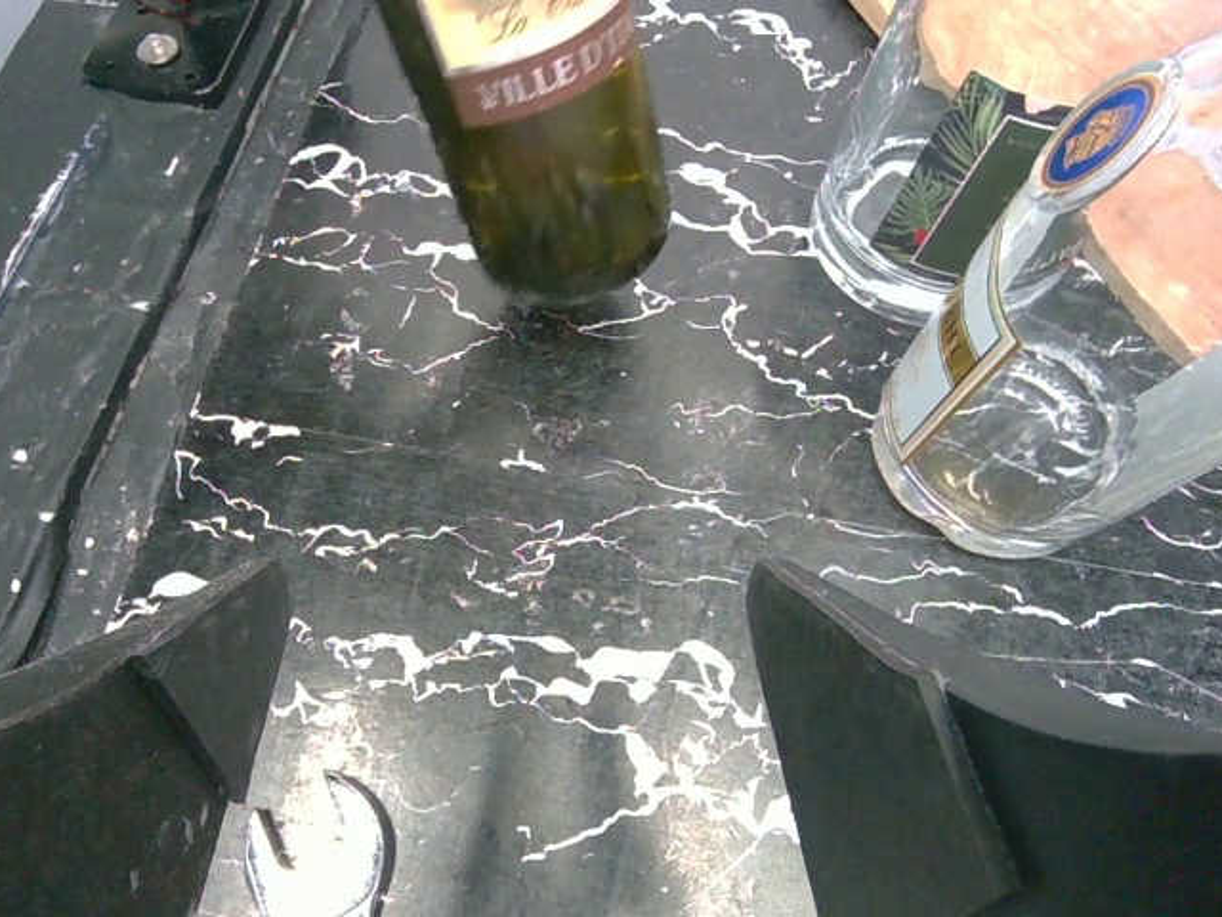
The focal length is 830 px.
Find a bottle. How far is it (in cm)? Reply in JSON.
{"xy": [524, 71], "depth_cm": 22.8}
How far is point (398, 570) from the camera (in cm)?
29.5
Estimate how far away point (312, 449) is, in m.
0.315
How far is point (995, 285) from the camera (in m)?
0.218
